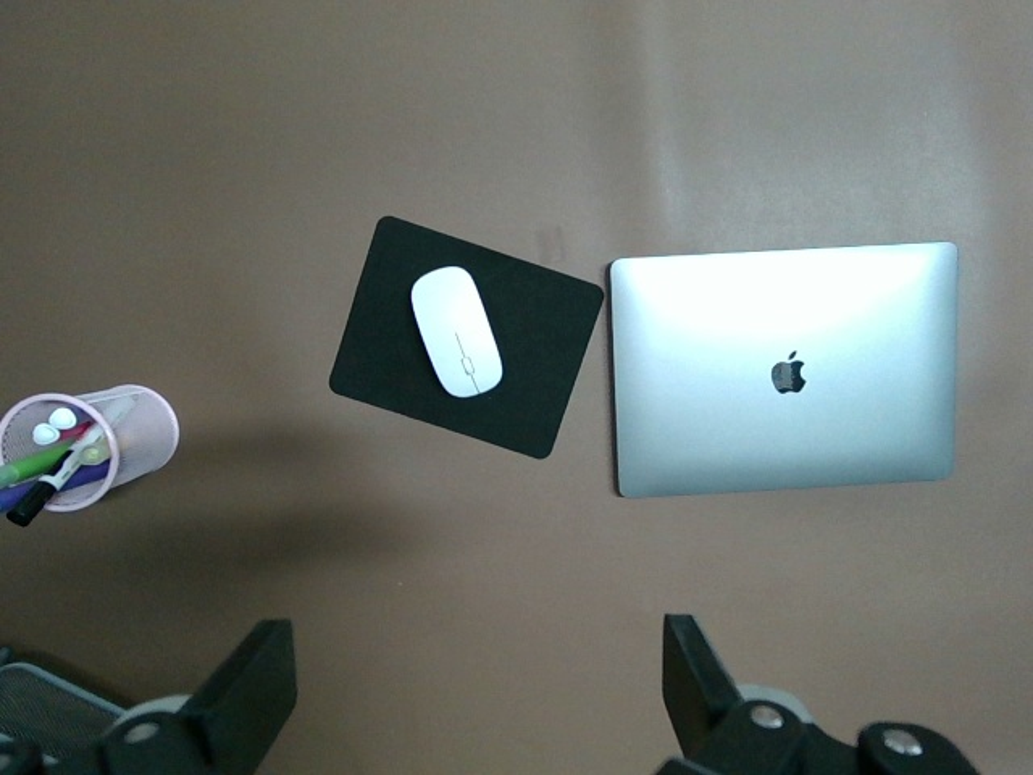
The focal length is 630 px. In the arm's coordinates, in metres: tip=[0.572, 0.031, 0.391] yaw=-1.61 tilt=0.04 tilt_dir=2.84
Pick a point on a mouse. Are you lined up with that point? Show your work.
Mouse: pixel (449, 314)
Where the gripper would land: (514, 409)
Error right in the picture: about -0.052 m
Error up in the picture: about 0.085 m
Picture right, in the arm's axes = (cos(yaw), sin(yaw)) = (cos(-1.61), sin(-1.61)) = (-0.039, -0.999)
Picture up, in the arm's axes = (-sin(yaw), cos(yaw)) = (0.999, -0.039)
Move = error right * picture right + error up * picture up = -0.052 * (-0.039, -0.999) + 0.085 * (0.999, -0.039) = (0.087, 0.049) m
Goal = tip + move = (0.572, 0.031) + (0.087, 0.049) = (0.659, 0.080) m
Length of the move = sqrt(0.087^2 + 0.049^2) = 0.100 m
Lined up (within 0.02 m)? 0.100 >= 0.02, so no
